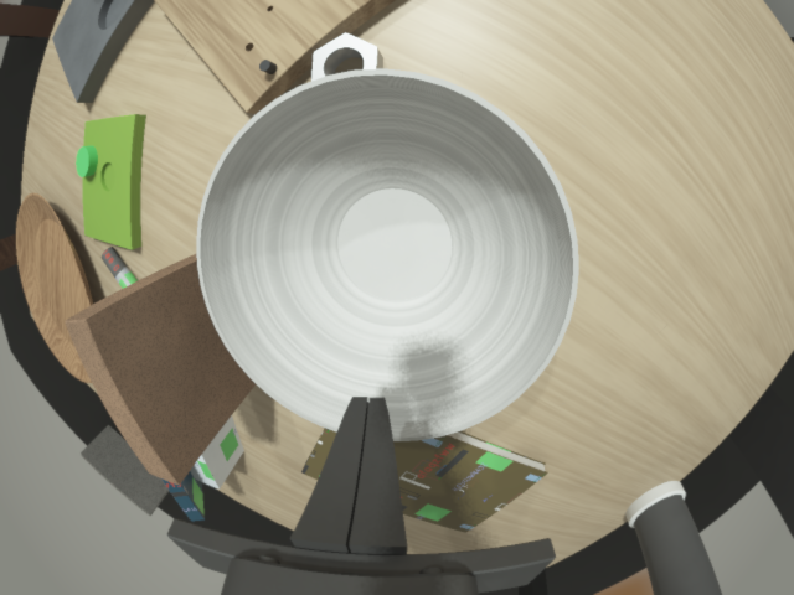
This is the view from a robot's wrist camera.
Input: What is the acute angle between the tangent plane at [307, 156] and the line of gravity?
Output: Roughly 34 deg
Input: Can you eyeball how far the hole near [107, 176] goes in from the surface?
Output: Roughly 0.2 inches
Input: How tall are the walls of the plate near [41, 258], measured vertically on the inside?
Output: Roughly 0.9 inches
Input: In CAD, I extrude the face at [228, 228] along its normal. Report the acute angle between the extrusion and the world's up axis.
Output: Roughly 68 deg
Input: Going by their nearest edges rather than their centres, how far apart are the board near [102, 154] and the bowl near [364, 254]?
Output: Roughly 6.4 inches
